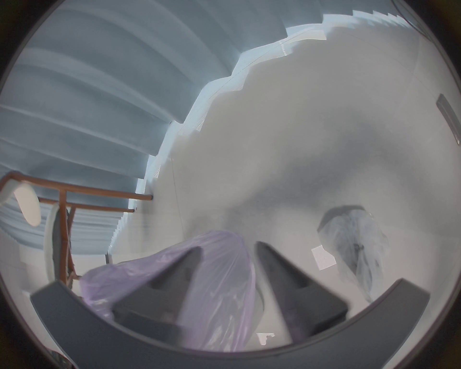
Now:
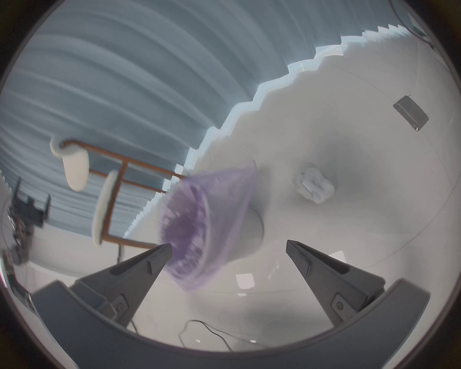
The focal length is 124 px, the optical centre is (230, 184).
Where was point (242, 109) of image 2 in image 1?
[217, 90]
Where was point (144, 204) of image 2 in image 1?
[116, 222]
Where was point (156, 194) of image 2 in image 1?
[124, 213]
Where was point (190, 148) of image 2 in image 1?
[149, 155]
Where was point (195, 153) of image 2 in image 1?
[156, 161]
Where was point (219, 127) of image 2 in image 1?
[182, 121]
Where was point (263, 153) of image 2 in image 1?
[258, 166]
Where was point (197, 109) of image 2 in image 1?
[141, 97]
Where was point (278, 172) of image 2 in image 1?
[292, 211]
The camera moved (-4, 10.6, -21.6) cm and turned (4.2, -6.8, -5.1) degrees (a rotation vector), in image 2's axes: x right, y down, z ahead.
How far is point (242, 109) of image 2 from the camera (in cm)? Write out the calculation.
In image 1: (217, 90)
Lens distortion: too large to triangulate
Estimated depth: about 61.0 cm
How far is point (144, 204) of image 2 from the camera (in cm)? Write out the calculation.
In image 1: (116, 222)
Lens distortion: too large to triangulate
Estimated depth: about 117.2 cm
